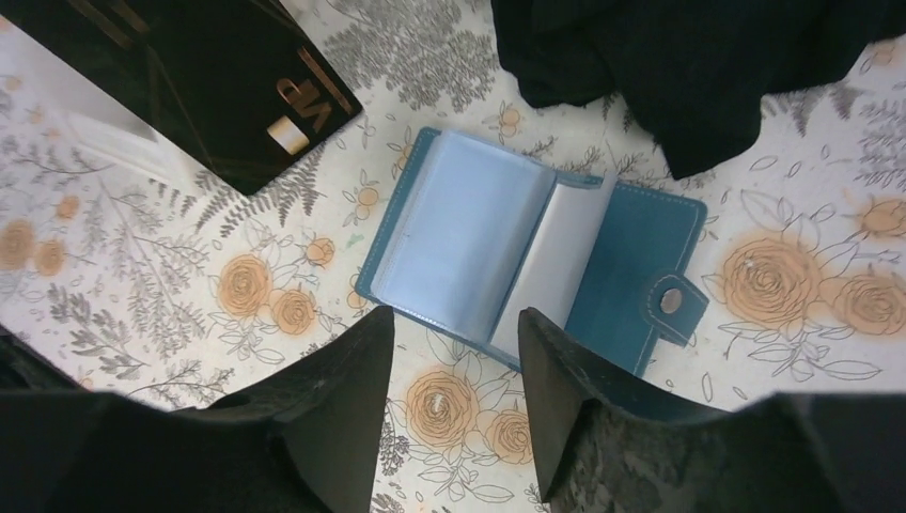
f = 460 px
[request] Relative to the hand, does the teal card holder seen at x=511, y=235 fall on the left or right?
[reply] Right, that's it.
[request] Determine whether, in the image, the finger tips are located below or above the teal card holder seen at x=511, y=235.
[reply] In the image, the finger tips are below the teal card holder seen at x=511, y=235.
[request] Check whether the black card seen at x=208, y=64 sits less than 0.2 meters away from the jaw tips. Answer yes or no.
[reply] Yes.
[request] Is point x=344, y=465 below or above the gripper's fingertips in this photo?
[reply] Point x=344, y=465 appears below the gripper's fingertips in the photo.
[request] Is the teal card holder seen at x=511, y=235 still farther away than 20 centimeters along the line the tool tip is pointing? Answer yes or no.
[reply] No.
